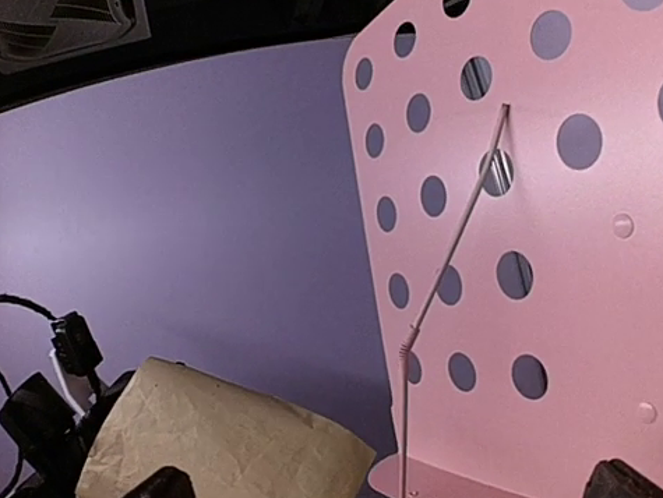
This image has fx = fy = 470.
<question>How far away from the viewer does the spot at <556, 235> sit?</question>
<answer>around 6.2 inches</answer>
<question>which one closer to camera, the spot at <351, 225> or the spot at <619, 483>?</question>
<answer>the spot at <619, 483></answer>
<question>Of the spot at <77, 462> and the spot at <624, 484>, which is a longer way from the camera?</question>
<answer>the spot at <77, 462></answer>
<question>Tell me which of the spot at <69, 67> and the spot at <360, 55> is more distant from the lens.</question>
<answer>the spot at <69, 67></answer>
